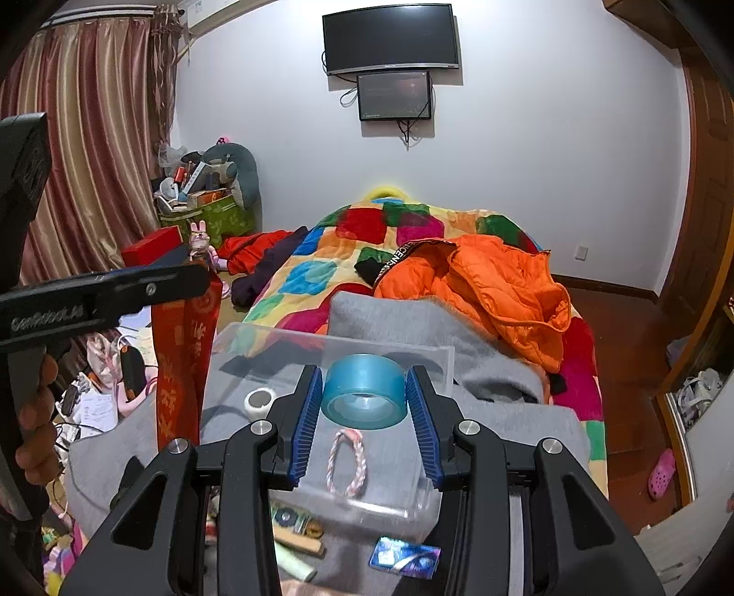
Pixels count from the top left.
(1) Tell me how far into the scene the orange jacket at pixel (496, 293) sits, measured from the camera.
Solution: ~41.3 centimetres
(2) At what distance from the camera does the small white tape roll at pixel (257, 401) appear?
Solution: ~27.4 centimetres
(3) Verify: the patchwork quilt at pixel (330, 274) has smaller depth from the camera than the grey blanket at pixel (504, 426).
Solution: no
